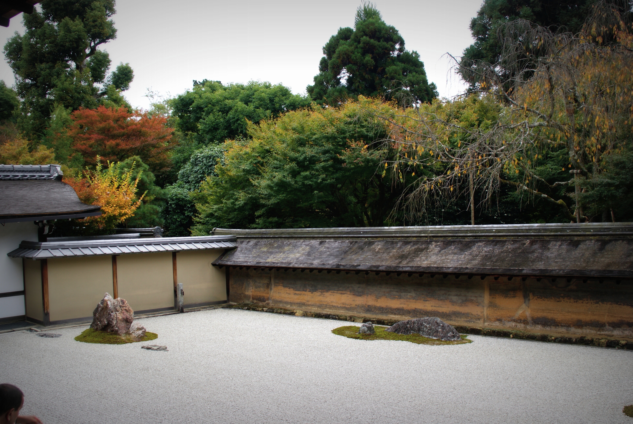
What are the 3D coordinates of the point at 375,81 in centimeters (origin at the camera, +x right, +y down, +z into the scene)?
(345, -760, 2533)

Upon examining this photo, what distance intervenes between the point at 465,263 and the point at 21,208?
9024mm

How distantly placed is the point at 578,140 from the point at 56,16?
31.6m

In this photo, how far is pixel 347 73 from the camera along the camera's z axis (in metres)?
26.4

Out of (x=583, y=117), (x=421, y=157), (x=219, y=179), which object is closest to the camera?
(x=583, y=117)

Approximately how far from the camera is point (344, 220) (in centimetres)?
1636

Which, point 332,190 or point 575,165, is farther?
point 332,190

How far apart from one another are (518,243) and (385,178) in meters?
8.83

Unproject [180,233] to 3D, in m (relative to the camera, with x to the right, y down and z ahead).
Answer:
(-7.00, 1.12, 22.34)

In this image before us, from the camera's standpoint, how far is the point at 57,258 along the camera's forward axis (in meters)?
9.12

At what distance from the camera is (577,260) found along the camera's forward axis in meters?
6.90

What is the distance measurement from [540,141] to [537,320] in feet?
11.6

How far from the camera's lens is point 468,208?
46.5ft

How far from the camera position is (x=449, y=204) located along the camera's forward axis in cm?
1577

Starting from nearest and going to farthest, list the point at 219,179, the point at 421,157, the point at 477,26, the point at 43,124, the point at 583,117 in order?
the point at 583,117 < the point at 421,157 < the point at 219,179 < the point at 477,26 < the point at 43,124

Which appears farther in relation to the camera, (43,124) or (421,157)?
(43,124)

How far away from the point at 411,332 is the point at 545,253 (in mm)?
2650

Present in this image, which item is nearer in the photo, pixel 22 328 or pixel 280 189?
pixel 22 328

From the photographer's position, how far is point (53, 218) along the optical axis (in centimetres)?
923

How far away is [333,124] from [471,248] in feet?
28.1

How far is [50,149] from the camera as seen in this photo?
18.4m

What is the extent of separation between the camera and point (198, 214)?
20875mm

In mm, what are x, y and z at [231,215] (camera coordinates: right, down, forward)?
(-3290, 136, 16797)
